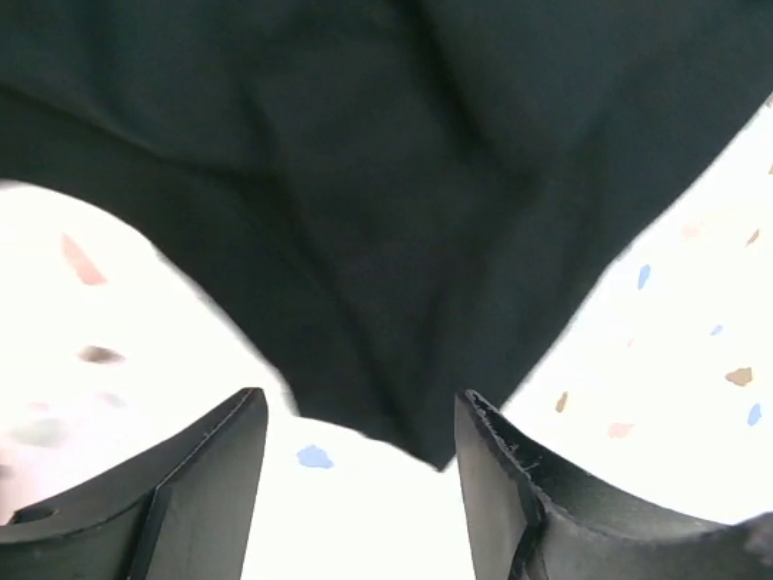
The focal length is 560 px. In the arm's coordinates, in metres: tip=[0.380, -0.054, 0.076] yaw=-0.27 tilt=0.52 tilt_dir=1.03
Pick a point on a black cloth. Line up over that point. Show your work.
Black cloth: at (397, 159)
Where the gripper would land: (339, 318)
Offset right in the picture ≈ 0.021 m
Offset up in the picture ≈ 0.058 m
Picture right, in the arm's axes = (cos(yaw), sin(yaw)) = (cos(-0.27), sin(-0.27)) = (0.964, -0.267)
Picture up, in the arm's axes = (-sin(yaw), cos(yaw)) = (0.267, 0.964)
Move = offset right × picture right + offset up × picture up = 0.021 × (0.964, -0.267) + 0.058 × (0.267, 0.964) = (0.036, 0.050) m
New position = tip + move = (0.380, -0.054) + (0.036, 0.050) = (0.416, -0.004) m
Distance to move = √(0.036² + 0.050²) = 0.062 m
Lined up before the move (within 0.02 m)? 0.062 ≥ 0.02, so no
